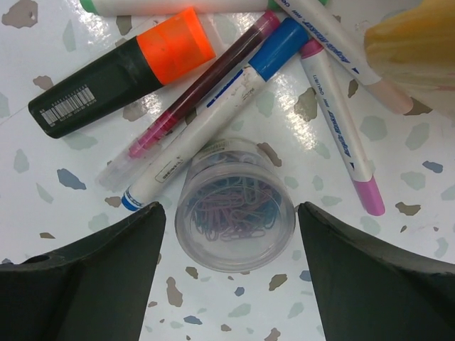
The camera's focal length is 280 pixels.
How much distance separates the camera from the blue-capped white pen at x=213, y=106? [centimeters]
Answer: Looking through the camera, the blue-capped white pen at x=213, y=106 is about 15.5 cm away.
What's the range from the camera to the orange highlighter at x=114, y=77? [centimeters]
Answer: The orange highlighter at x=114, y=77 appears at a camera distance of 14.3 cm.
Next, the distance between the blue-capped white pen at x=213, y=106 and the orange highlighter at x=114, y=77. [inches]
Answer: Measured in 3D, the distance from the blue-capped white pen at x=213, y=106 to the orange highlighter at x=114, y=77 is 2.1 in.
